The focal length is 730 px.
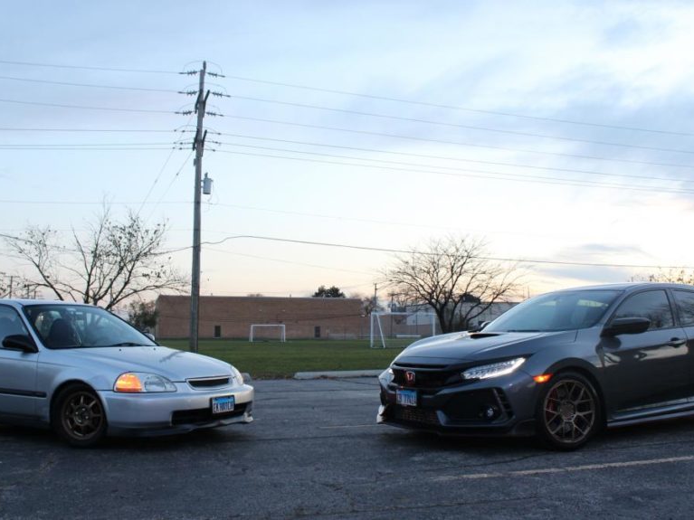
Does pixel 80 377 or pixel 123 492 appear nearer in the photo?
pixel 123 492

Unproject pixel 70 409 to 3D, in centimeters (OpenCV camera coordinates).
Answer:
(-260, 140, 676)

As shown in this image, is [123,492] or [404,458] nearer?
[123,492]

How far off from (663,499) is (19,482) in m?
4.59

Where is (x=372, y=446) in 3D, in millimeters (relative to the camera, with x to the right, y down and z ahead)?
(236, 1746, 6825)

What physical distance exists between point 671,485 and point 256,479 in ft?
9.89

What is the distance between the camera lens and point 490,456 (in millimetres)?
6236

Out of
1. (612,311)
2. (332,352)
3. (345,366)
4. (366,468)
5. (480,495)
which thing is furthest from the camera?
(332,352)

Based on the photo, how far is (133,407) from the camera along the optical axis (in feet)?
21.0

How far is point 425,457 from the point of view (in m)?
6.25

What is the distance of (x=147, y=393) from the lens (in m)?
6.49

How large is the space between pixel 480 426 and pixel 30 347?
434 cm

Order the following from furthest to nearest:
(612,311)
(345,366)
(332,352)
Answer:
1. (332,352)
2. (345,366)
3. (612,311)

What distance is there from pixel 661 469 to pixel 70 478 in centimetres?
458

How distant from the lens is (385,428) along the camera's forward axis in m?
7.86

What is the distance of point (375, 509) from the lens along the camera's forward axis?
4.66m

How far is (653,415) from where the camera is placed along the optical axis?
698 centimetres

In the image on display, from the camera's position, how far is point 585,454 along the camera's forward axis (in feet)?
20.6

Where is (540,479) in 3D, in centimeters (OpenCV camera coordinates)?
(143, 162, 541)

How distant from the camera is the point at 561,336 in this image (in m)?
6.59

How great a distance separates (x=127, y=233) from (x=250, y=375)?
19.9 m

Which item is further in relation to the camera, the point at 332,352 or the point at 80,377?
the point at 332,352

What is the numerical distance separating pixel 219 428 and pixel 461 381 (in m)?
3.05
